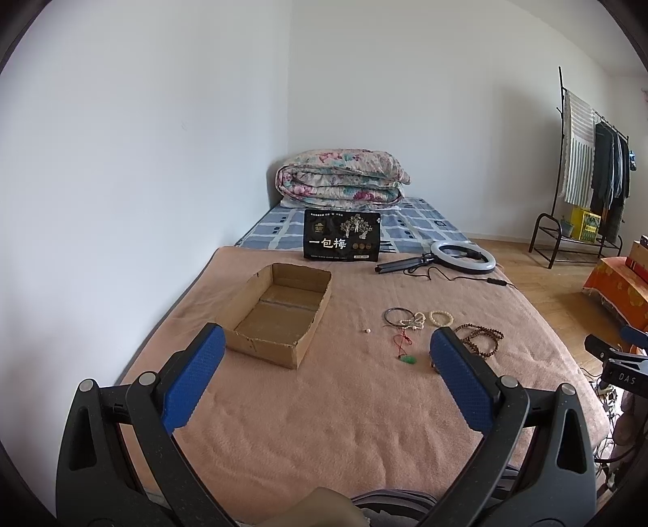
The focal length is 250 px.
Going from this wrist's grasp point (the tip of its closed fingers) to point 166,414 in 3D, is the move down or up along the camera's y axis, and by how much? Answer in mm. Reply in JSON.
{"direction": "down", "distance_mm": 18}

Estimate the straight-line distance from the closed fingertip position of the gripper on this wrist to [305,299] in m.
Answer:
0.466

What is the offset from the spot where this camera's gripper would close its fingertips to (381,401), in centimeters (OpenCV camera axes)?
(9.0, 19.6, 20.9)

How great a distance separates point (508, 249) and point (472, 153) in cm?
85.9

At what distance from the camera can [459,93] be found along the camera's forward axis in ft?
4.635

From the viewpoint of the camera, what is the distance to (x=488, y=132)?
1.511 metres

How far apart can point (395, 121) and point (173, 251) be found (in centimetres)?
165.8

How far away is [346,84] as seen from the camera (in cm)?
147.9

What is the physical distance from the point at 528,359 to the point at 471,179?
5.680ft

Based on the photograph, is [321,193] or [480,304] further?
[321,193]

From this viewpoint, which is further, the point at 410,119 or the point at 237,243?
the point at 410,119

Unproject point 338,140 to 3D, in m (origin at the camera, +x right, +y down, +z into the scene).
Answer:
(0.096, -0.821, 1.668)

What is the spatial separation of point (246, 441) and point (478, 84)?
234.9cm

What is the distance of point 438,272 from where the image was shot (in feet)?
2.356

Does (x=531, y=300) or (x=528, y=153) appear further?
(x=528, y=153)

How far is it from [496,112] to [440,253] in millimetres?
1657

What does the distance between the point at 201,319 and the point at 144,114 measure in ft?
1.556

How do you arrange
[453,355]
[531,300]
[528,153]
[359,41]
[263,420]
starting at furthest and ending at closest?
[528,153], [359,41], [531,300], [263,420], [453,355]

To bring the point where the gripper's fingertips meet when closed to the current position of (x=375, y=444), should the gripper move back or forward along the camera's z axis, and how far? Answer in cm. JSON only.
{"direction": "forward", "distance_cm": 14.1}

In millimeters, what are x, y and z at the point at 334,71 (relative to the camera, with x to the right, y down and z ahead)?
(69, -1313, 1434)

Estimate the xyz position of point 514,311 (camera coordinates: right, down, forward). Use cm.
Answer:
(50.6, 15.1, 51.4)

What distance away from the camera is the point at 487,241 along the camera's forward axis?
6.085 feet

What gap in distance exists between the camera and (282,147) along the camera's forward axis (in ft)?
5.094

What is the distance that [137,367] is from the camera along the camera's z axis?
34.5 centimetres

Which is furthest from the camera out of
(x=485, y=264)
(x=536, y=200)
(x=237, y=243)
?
(x=536, y=200)

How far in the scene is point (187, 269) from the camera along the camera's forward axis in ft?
2.022

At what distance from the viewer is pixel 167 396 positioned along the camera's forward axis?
61mm
